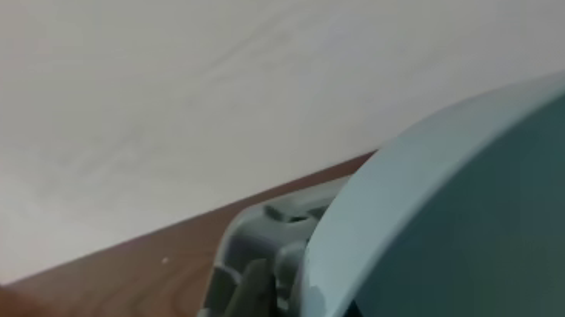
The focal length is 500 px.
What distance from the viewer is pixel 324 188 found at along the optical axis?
12.00 inches

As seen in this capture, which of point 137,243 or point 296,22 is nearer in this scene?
point 296,22

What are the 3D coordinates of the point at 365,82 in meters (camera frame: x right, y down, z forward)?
(0.060, -0.056, 0.358)

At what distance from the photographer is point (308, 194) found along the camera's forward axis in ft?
1.020

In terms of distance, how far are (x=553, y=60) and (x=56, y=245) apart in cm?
79.3

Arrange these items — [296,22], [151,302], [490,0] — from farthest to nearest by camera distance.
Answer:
[151,302] → [296,22] → [490,0]

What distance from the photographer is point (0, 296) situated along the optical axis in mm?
1166

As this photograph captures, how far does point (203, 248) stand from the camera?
573 mm

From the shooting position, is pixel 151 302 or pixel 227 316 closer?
pixel 227 316

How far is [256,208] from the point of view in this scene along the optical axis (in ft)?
1.125

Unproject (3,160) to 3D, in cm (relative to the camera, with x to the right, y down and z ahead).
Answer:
(-33.9, 0.2, 61.5)

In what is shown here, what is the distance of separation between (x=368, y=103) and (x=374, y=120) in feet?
0.068

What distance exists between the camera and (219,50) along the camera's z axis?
365 mm

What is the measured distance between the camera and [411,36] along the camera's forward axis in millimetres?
315

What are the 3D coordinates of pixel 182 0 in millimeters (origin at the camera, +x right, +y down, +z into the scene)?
(-68, -108, 334)

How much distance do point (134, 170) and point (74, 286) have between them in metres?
0.375

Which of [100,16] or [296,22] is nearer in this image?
[296,22]

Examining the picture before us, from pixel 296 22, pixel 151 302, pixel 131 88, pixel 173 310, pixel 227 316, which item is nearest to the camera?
pixel 227 316

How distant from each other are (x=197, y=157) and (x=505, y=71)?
0.298 m

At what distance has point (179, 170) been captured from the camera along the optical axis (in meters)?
0.529

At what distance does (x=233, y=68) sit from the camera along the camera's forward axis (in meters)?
0.379

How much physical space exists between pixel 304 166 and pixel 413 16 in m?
0.205

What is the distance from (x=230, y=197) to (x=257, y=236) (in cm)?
20.8
